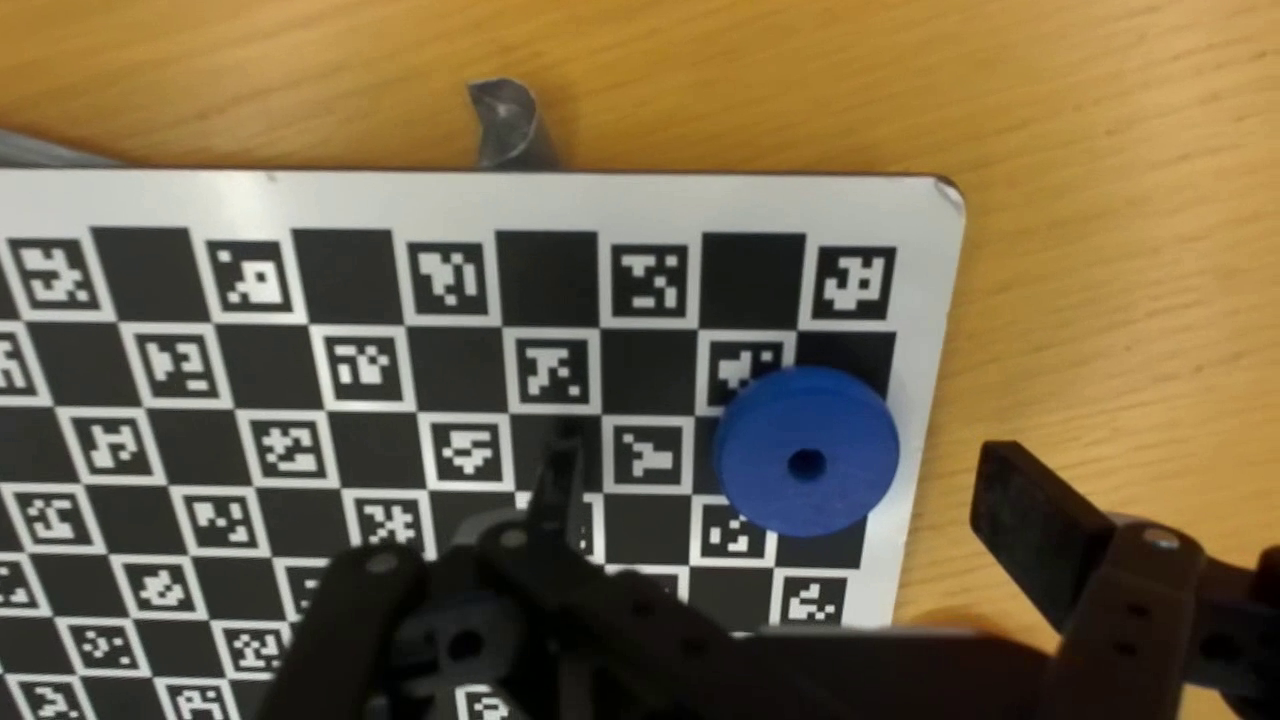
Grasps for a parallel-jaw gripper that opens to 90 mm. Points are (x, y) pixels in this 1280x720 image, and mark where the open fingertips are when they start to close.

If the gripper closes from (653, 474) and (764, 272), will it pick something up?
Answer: No

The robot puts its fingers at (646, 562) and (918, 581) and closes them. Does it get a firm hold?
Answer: No

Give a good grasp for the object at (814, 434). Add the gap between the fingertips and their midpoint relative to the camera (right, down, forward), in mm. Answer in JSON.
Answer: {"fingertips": [[668, 481], [943, 400]], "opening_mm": 60, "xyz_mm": [34, 17, 156]}

